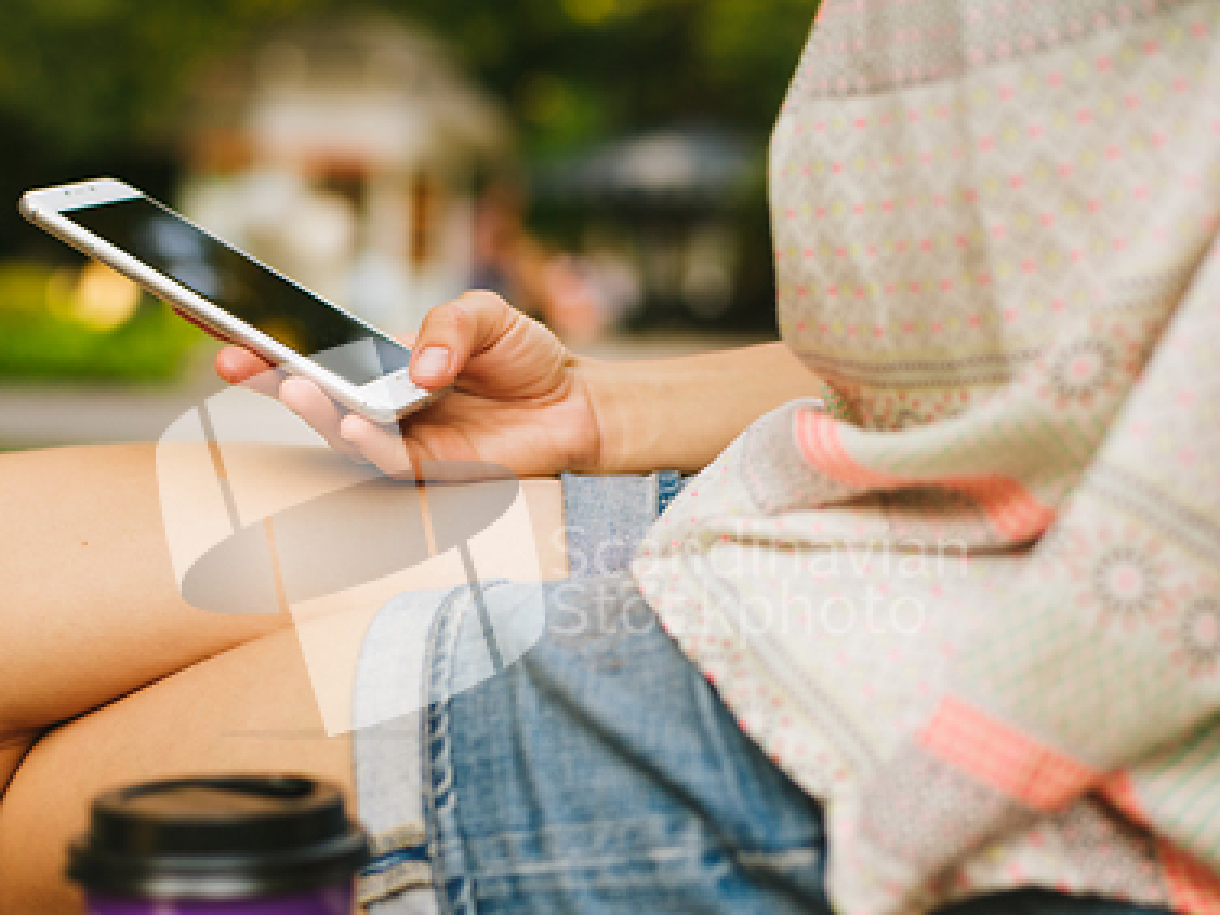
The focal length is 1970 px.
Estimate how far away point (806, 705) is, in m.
0.43
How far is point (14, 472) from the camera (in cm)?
56.3
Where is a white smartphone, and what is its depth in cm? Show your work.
Location: (231, 293)
Edge pixels: (27, 193), (429, 403)
Span in the image = √((429 − 27)² + (403 − 193)²) = 454 px
Real span ≈ 14.1 cm
Depth = focal length × real span / span in the image = 1970 × 14.1 / 454 = 61.2 cm
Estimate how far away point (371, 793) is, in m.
0.45
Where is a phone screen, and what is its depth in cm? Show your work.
Location: (244, 290)
Edge pixels: (63, 212), (394, 371)
Span in the image = √((394 − 63)² + (371 − 212)²) = 367 px
Real span ≈ 11.5 cm
Depth = focal length × real span / span in the image = 1970 × 11.5 / 367 = 61.7 cm
